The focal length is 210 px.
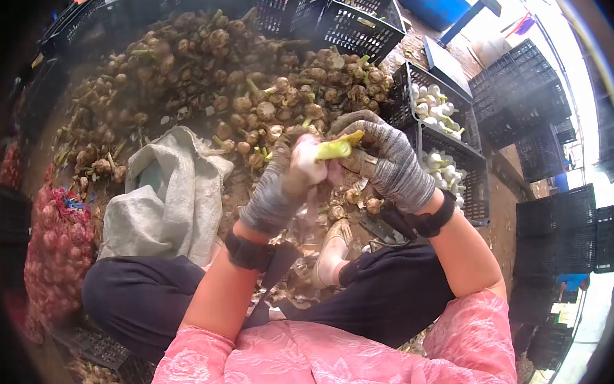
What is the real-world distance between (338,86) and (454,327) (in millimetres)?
728

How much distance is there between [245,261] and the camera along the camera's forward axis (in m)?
0.251

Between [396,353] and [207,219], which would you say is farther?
[207,219]

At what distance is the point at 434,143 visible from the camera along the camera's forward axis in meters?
0.675

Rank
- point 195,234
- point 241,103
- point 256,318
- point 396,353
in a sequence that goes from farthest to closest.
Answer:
point 241,103 → point 195,234 → point 256,318 → point 396,353

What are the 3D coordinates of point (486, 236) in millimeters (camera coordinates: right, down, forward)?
(1070, 245, 896)

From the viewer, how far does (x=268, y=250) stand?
260mm

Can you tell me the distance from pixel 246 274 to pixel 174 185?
0.347 metres

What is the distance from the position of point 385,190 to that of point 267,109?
49.9 centimetres

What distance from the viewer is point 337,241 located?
0.601 meters

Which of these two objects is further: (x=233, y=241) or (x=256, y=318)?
(x=256, y=318)

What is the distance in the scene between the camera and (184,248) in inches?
18.00

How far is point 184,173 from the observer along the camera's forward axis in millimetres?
477

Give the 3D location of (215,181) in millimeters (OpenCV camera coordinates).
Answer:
(-243, -29, 524)

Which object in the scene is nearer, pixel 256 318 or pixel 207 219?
pixel 256 318

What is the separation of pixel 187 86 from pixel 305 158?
61.8 cm

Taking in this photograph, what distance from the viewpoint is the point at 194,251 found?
462 millimetres

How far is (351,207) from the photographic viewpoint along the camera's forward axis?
27.26 inches

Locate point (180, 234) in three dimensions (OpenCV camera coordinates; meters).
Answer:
(-0.322, 0.103, 0.459)

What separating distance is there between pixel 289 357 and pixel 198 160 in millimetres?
576

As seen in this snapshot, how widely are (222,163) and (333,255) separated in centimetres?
40.3

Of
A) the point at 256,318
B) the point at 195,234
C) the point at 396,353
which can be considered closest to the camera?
the point at 396,353

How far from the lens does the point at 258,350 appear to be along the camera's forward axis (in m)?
0.219
